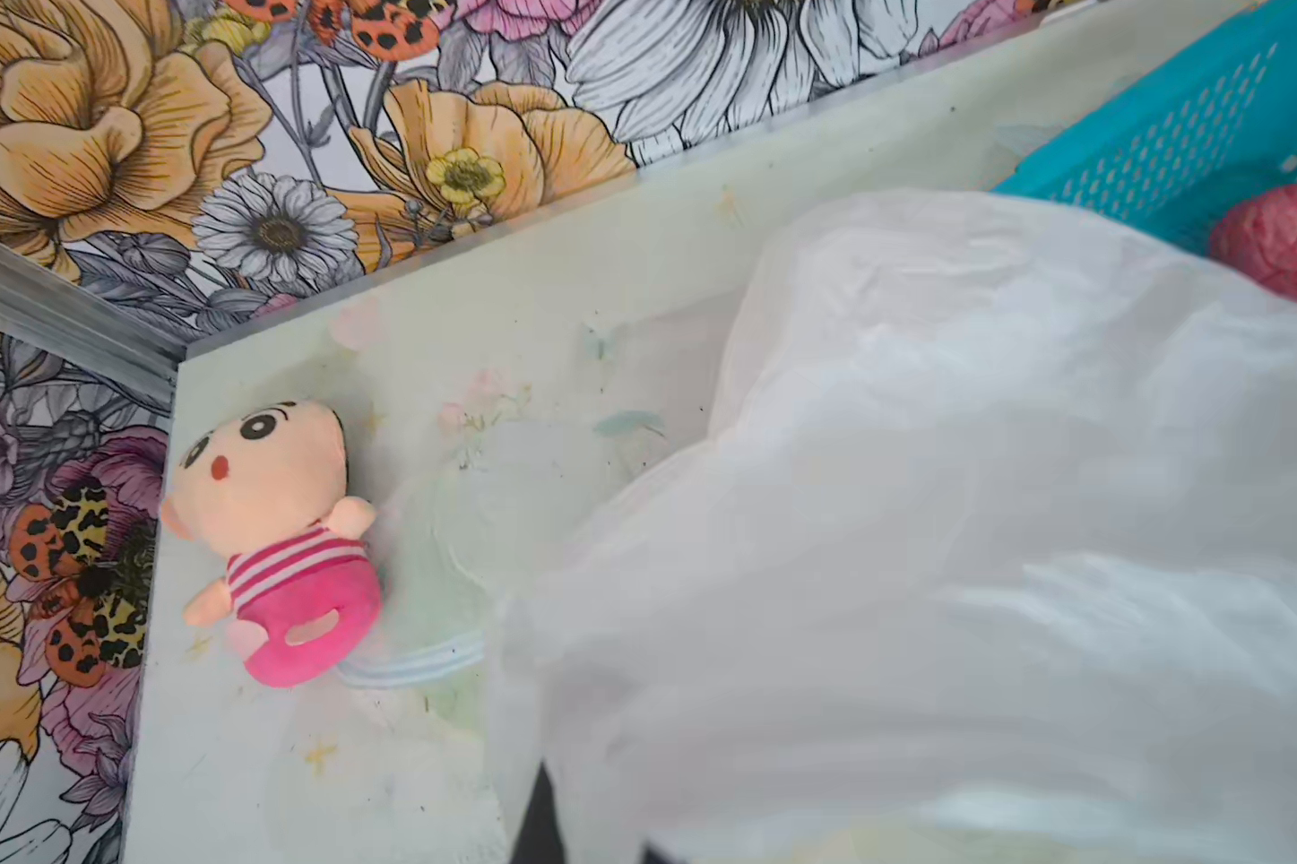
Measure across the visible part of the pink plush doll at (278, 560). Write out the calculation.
Physical size ~ 16.5 cm
Opposite edges: (244, 416), (307, 679)
Apparent size = sqrt((307 - 244)**2 + (679 - 416)**2) = 270 px
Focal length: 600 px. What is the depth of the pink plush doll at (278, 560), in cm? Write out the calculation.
Depth = focal length * physical size / apparent size = 600 * 16.5 / 270 = 36.7 cm
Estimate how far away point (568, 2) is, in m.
0.406
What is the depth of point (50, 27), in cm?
35.1
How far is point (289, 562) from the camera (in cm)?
38.4
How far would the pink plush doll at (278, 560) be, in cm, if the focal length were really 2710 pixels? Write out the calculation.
Depth = focal length * physical size / apparent size = 2710 * 16.5 / 270 = 165.6 cm
